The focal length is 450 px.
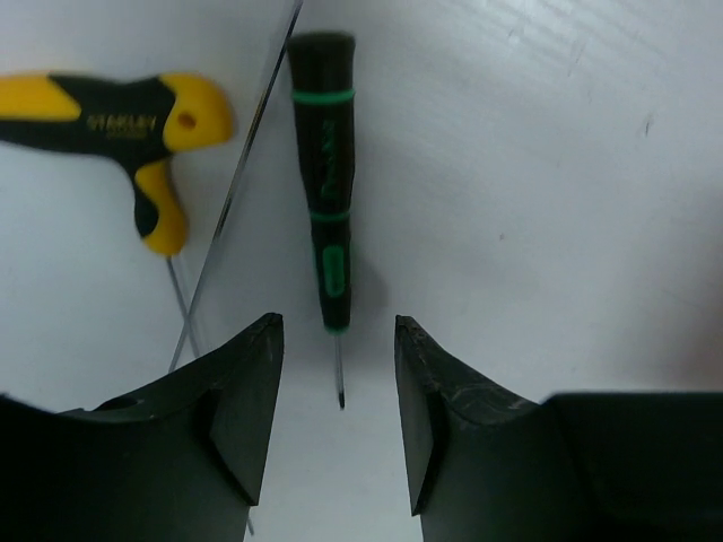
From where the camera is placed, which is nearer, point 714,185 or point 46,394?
point 714,185

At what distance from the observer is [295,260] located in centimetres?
15.6

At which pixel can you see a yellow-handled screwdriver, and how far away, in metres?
[124, 113], 0.115 metres

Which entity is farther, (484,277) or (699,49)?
(484,277)

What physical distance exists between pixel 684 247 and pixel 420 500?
12.8cm

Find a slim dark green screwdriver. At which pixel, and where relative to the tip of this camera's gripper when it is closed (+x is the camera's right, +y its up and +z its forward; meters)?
[325, 192], offset (-0.002, 0.040, -0.022)

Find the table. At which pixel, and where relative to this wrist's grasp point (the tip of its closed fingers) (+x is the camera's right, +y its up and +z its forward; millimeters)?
[543,169], offset (65, 49, -13)

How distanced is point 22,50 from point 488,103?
0.13 meters

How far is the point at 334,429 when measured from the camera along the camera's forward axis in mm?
207

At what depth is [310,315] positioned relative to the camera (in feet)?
0.56

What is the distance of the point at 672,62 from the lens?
11.9cm

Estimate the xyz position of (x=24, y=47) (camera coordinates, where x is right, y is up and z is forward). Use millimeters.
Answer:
(-89, 61, 118)

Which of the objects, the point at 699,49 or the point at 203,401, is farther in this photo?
the point at 699,49

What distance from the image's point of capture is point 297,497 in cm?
24.0

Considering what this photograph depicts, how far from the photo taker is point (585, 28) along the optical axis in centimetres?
11.5

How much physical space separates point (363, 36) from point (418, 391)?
91 mm

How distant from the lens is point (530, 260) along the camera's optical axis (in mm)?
155

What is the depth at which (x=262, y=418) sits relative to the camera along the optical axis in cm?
12.5

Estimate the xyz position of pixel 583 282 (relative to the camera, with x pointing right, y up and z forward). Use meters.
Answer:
(0.084, -0.003, 0.160)

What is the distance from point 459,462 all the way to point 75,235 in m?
0.15
